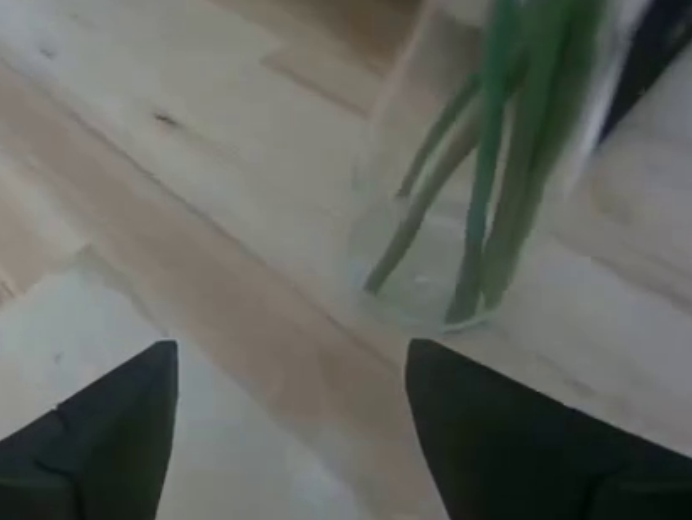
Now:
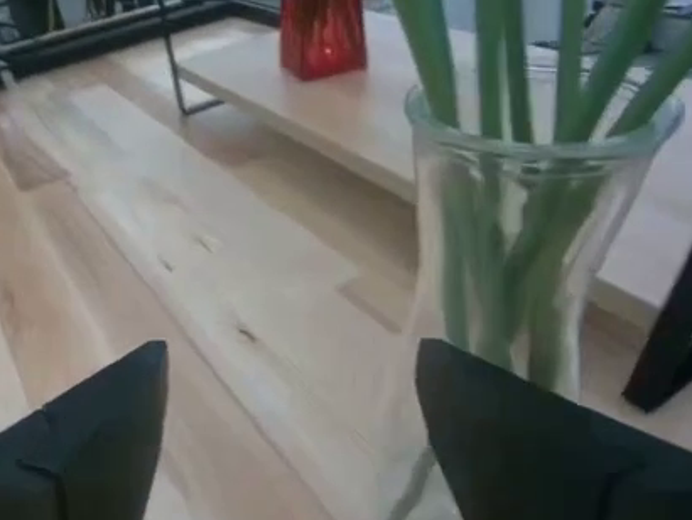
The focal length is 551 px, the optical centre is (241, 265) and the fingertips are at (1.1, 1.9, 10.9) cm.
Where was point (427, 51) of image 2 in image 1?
out of view
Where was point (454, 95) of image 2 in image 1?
out of view
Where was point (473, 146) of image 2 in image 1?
out of view
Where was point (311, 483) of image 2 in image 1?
[274, 263]
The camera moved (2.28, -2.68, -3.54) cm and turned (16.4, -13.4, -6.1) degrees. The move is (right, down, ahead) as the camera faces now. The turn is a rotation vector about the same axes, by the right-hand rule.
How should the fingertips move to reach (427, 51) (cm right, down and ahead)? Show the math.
Match in image 1: out of view, so can't triangulate
Estimated depth ~ 10.0 cm
Right of the camera = (x - centre x) * depth / focal length = (427 - 241) * 10.0 / 551 = 3.4 cm
Down from the camera = (y - centre y) * depth / focal length = (51 - 265) * 10.0 / 551 = -3.9 cm
Offset = (right, down, depth) - fingertips = (3.4, -3.9, 10.0) - (1.1, 1.9, 10.9) = (2.3, -5.8, -0.9) cm
Is that point where the fingertips would close? no
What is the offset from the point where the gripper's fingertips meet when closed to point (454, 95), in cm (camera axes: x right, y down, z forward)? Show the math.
Match in image 1: out of view, so can't triangulate
Estimated depth ~ 10.5 cm
Right of the camera = (x - centre x) * depth / focal length = (454 - 241) * 10.5 / 551 = 4.1 cm
Down from the camera = (y - centre y) * depth / focal length = (95 - 265) * 10.5 / 551 = -3.2 cm
Offset = (right, down, depth) - fingertips = (4.1, -3.2, 10.5) - (1.1, 1.9, 10.9) = (3.0, -5.1, -0.4) cm
Is that point where the fingertips would close? no
